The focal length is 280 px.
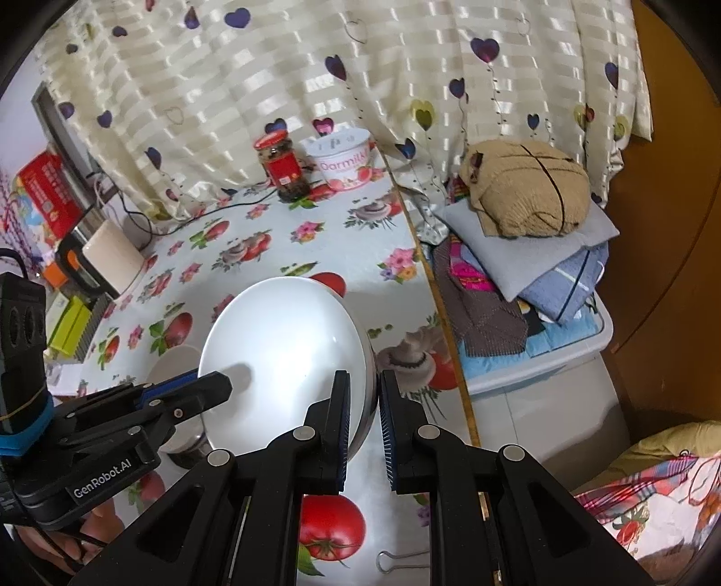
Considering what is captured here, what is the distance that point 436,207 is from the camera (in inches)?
24.16

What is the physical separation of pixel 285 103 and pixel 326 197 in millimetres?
229

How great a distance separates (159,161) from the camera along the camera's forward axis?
0.44 meters

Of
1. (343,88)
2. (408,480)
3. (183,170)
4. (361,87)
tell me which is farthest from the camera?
(183,170)

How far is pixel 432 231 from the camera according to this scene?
0.64 meters

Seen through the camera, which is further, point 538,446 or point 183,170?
point 538,446

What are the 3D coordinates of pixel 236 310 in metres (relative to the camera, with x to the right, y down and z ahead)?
(-0.074, 0.002, 0.156)

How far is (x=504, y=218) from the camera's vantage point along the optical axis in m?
0.43

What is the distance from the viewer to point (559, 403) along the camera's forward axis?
73.9cm

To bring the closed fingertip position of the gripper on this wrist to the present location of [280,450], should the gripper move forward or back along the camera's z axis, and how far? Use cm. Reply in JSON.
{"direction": "back", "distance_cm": 6.0}

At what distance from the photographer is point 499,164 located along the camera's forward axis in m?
0.44

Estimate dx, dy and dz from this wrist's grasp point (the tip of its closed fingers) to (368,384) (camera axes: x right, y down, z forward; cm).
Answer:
(0.2, -0.4, -1.8)

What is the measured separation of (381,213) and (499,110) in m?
0.45

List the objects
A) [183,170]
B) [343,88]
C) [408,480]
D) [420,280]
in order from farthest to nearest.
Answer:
1. [183,170]
2. [343,88]
3. [420,280]
4. [408,480]

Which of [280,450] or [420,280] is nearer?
[280,450]

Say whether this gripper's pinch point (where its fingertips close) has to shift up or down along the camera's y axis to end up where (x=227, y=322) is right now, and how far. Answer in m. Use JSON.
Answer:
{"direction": "up", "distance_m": 0.027}

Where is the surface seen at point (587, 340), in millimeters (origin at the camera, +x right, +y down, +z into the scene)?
(538, 79, 490)

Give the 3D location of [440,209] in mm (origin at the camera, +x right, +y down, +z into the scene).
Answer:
(192, -232, 613)

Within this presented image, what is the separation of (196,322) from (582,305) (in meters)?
0.73

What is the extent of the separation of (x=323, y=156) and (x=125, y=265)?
52.7 centimetres

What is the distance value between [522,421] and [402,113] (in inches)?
37.55

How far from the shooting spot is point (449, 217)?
0.59 metres

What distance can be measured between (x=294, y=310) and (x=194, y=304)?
32.3 cm

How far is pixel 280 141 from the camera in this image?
39.3 centimetres

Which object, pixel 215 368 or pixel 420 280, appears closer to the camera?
pixel 215 368

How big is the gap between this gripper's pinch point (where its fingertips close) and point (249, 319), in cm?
8.1

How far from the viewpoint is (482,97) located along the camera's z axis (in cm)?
44.7
